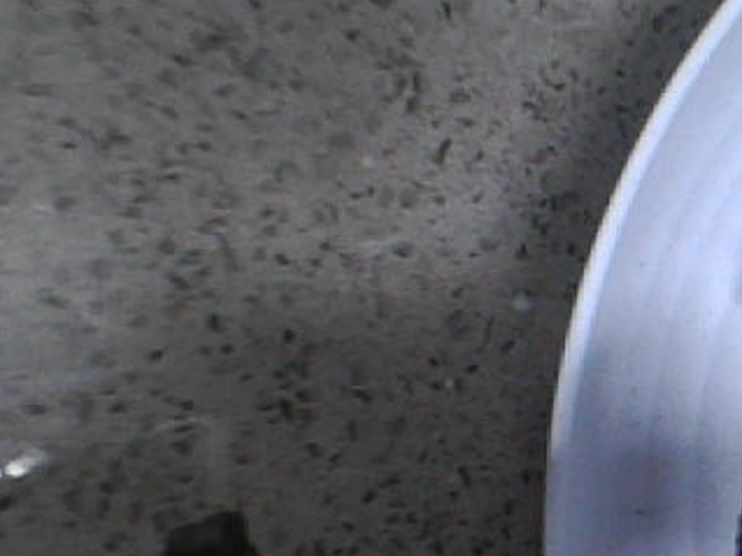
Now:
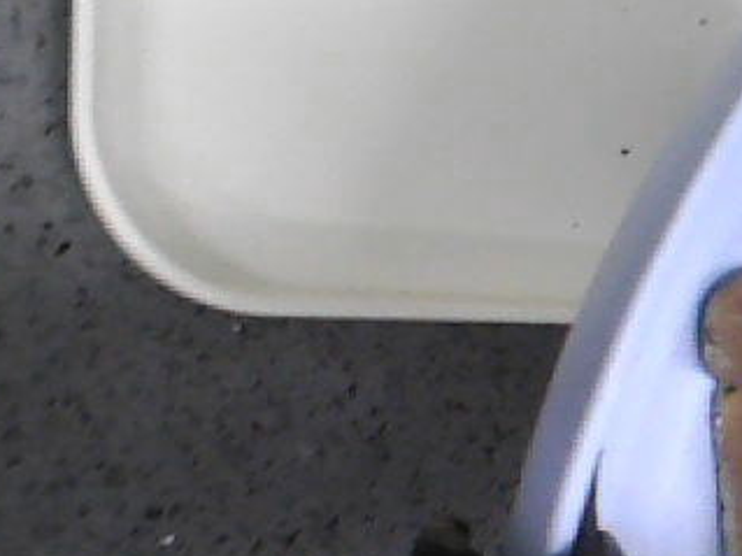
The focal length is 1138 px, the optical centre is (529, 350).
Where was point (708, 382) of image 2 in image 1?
moved
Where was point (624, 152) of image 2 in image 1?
out of view
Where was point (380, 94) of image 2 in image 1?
out of view
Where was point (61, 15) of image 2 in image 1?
out of view
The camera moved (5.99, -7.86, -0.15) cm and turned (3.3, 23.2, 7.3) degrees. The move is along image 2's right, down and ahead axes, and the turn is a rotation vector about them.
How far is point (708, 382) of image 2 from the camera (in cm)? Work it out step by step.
Match in image 1: it moved, so can't triangulate
Estimated depth ≈ 15.1 cm
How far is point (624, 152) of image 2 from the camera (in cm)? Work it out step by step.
Match in image 1: out of view, so can't triangulate
Estimated depth ≈ 28.9 cm
